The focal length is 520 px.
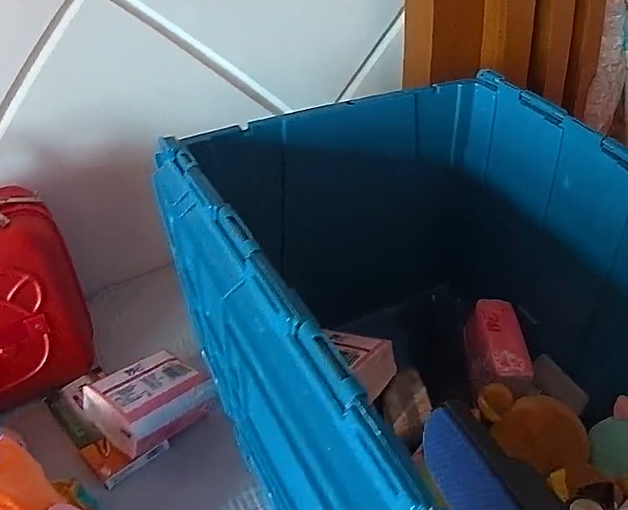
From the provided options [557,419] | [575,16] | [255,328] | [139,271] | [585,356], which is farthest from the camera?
[575,16]

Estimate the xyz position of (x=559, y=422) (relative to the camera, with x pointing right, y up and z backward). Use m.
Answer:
(0.245, -0.158, -0.446)

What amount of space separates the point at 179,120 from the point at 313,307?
0.300 metres

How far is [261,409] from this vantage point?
31.4 centimetres

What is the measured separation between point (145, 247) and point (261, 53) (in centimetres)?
32.6

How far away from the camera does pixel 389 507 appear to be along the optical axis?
0.198 metres

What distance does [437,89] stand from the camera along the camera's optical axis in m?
0.562

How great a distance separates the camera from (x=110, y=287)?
0.716m

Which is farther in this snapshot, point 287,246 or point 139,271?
point 139,271

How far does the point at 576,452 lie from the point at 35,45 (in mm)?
714

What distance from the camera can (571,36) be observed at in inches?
31.49

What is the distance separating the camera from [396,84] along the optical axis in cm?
83.9

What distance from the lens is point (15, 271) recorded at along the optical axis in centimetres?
44.6

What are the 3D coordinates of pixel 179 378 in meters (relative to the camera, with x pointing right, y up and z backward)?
(-0.141, -0.133, -0.530)

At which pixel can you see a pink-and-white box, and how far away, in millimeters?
(152, 399), 493 millimeters

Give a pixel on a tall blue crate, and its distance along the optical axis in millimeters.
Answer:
(292, 357), 264 millimeters

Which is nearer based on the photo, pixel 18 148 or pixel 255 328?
pixel 255 328

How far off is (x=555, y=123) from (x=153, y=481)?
22.30 inches

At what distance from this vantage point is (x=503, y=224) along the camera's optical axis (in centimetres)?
60.6
